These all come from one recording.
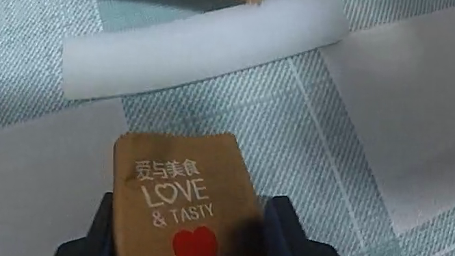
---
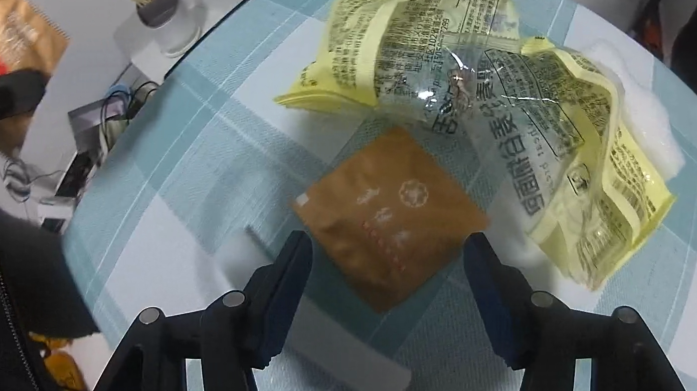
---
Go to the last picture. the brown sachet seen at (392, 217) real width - 2.5 inches
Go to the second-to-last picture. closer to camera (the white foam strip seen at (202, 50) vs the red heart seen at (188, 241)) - the red heart
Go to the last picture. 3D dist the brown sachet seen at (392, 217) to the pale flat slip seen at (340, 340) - 2.2 inches
